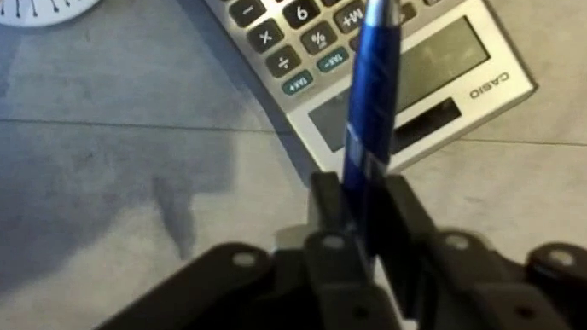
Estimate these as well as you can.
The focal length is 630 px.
Query: What's the front-to-back distance from the silver rectangular dark-keyed calculator located at (337, 8) to the point at (78, 169), relative to the camera? Reply in plain English.
Result: Close to 47 mm.
Query: Between the point at (531, 259) and the point at (123, 76), which is further from where the shot was taken? Reply in plain English.
Result: The point at (123, 76) sits farther back.
Query: Range to the point at (554, 5)? Reply in plain English.
Result: Roughly 287 mm from the viewpoint.
Query: Give me the direct distance from the silver rectangular dark-keyed calculator located at (337, 8) to the point at (462, 206). Reply in plain English.
Result: Approximately 128 mm.
Query: Let me know the depth of the point at (462, 206). Reply in plain English.
Result: It's about 332 mm away.
